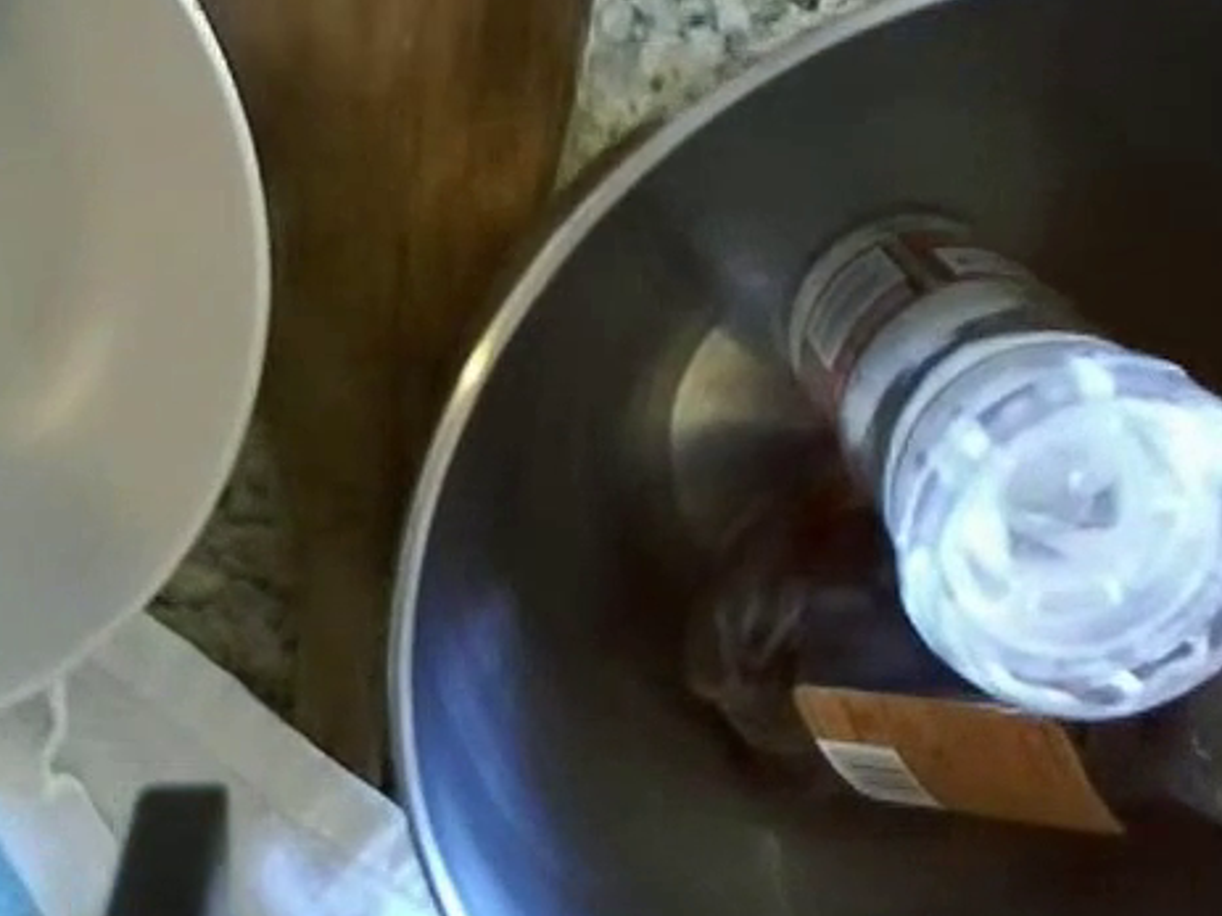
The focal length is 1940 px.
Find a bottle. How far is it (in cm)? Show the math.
Pixel: (1064, 471)
Endpoints: (916, 629), (1103, 341)
Size in the image = sqrt((1103 - 916)^2 + (629 - 341)^2) = 343 px
Actual size ≈ 4.5 cm
Depth = focal length * actual size / size in the image = 1940 * 4.5 / 343 = 25.5 cm
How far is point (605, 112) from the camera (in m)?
0.365
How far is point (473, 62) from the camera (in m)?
0.352
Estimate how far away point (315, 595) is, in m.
0.397
